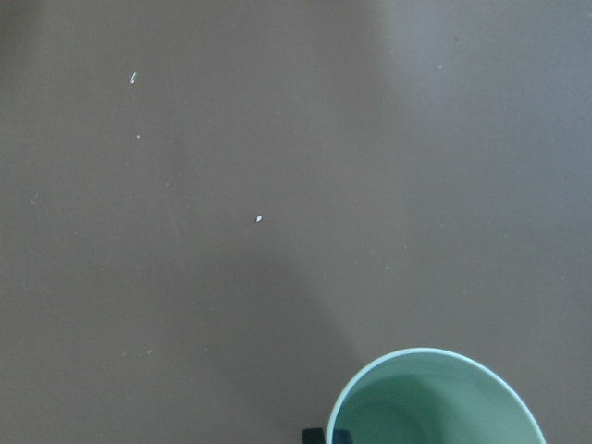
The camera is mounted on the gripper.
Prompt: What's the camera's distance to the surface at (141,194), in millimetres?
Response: 267 millimetres

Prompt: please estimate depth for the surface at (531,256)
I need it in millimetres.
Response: 285 millimetres

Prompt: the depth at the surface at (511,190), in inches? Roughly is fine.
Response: 11 inches

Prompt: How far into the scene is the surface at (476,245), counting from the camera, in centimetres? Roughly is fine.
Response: 28 centimetres

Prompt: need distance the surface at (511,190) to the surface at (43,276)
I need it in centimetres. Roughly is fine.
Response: 30 centimetres

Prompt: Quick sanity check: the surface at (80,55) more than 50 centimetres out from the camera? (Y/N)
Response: N

